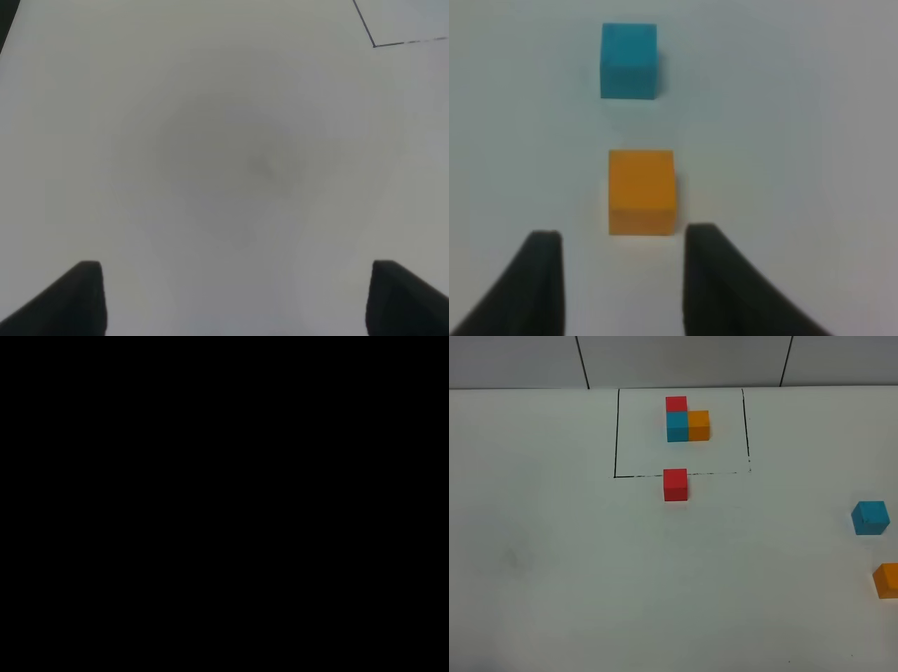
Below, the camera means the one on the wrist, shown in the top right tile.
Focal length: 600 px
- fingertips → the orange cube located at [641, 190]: 9.2 inches
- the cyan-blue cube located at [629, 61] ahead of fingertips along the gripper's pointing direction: 11.4 inches
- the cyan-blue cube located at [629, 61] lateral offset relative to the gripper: 1.1 inches to the right
